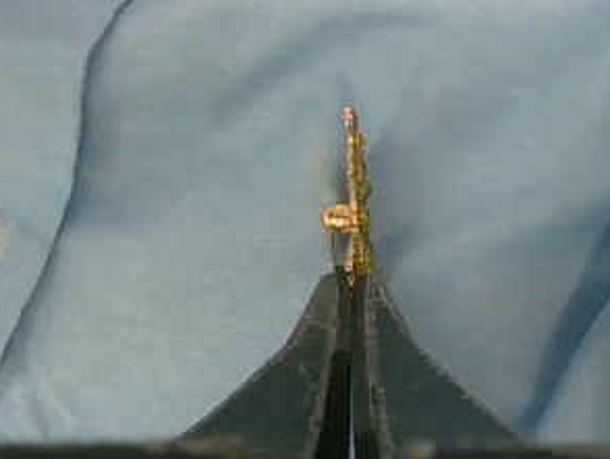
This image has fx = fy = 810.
### Does the small gold pin at pixel column 353, row 194 lie beyond 20 cm of the camera? True or false?
false

### From the camera, how far is the point at column 264, row 300? Answer in cm. Leave out the unit.
18.2

### How distant is the point at column 264, row 300 from the small gold pin at pixel column 353, row 194? Answer in cm. Leave out the unit.
3.3

### Am I right that the point at column 488, row 179 is closer to the camera than the point at column 355, row 433, or not? True or false?
false

### Distance from the point at column 488, row 179 to the point at column 594, row 146? Answer in cm. Leave out the unit.
2.5

